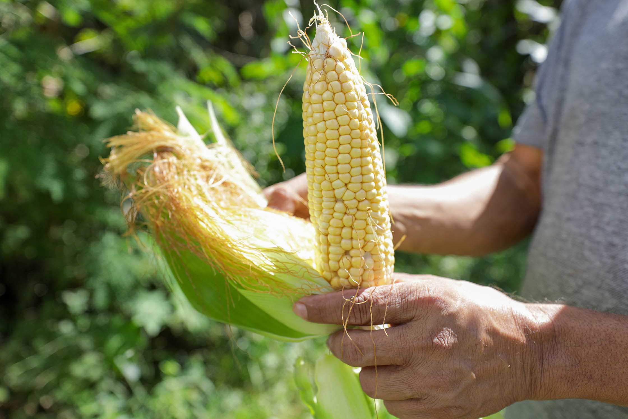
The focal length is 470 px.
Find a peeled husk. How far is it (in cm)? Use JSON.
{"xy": [217, 226], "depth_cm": 31.5}
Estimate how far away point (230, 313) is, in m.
0.33
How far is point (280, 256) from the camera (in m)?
0.31
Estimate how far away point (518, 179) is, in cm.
45.7
